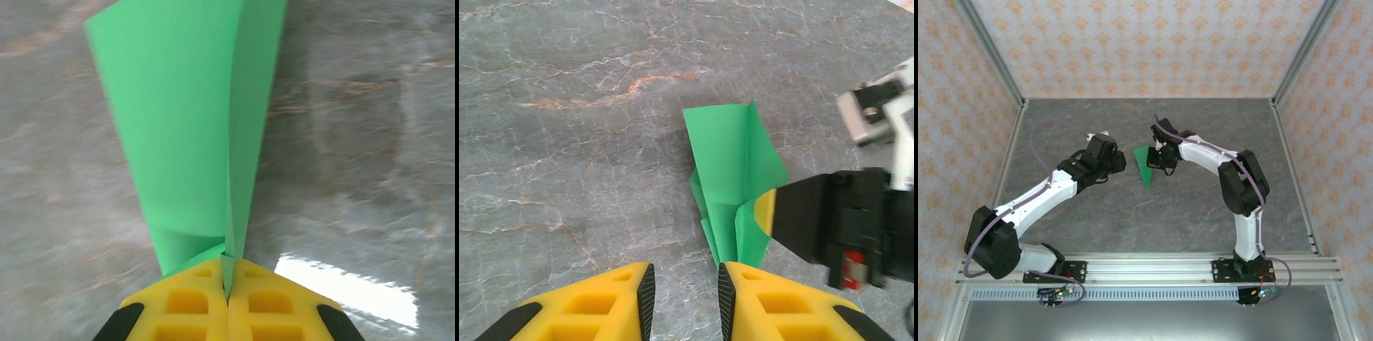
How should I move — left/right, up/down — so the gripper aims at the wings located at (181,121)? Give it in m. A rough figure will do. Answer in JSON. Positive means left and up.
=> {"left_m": 0.02, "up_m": 0.03}
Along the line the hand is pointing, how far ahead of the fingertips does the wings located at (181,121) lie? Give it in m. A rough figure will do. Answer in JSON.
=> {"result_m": 0.06}
